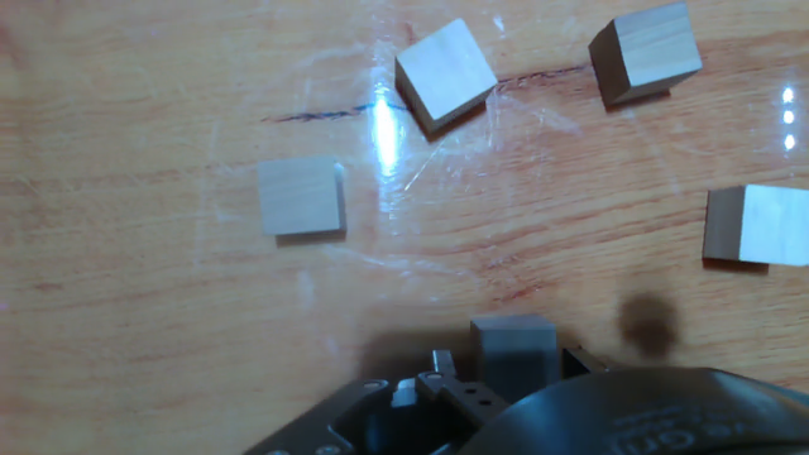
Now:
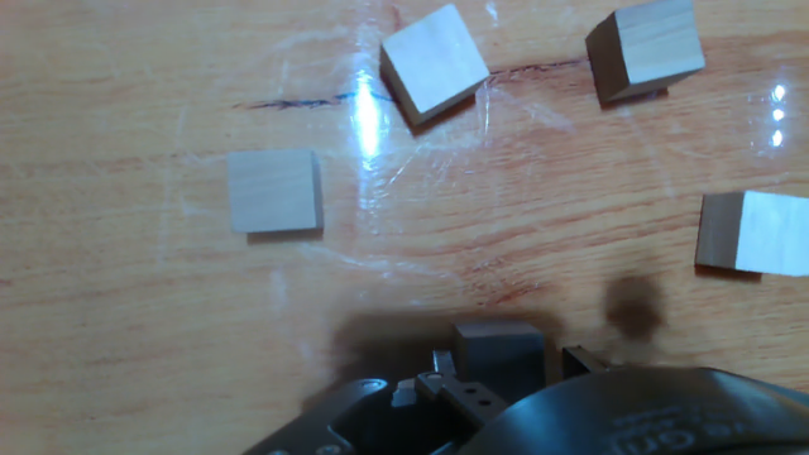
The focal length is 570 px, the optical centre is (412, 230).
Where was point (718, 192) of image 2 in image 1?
[722, 188]
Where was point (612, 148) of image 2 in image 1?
[618, 148]
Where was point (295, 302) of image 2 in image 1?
[321, 301]
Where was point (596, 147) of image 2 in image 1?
[602, 148]
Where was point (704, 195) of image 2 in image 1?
[709, 190]
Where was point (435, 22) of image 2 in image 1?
[445, 35]
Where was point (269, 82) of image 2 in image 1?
[294, 97]
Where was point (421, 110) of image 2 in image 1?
[435, 118]
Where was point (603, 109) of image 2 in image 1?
[608, 111]
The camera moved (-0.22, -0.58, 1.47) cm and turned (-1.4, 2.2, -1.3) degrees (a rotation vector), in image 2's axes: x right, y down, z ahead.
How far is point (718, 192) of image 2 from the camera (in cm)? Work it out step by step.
Match in image 1: (722, 188)
Lens distortion: small
With the camera's turn undone = (722, 188) rotated by (1.4, -2.2, 1.3) degrees = (696, 182)
Disparity in x = 696 - 718 = -22 px
Pixels from centre = 696 - 412 = 284 px
Depth = (focal length * move right - pixels from centre * move ahead) / disparity = (570 * (-0.22) - 284 * 1.47) / (-22) = (-125.4 - 417.48) / (-22) = -542.88 / (-22) = 24.7 cm
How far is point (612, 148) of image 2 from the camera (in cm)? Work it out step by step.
Match in image 1: (618, 148)
Lens distortion: small
With the camera's turn undone = (618, 148) rotated by (1.4, -2.2, 1.3) degrees = (596, 139)
Disparity in x = 596 - 612 = -16 px
Pixels from centre = 596 - 412 = 184 px
Depth = (focal length * move right - pixels from centre * move ahead) / disparity = (570 * (-0.22) - 184 * 1.47) / (-16) = (-125.4 - 270.48) / (-16) = -395.88 / (-16) = 24.7 cm
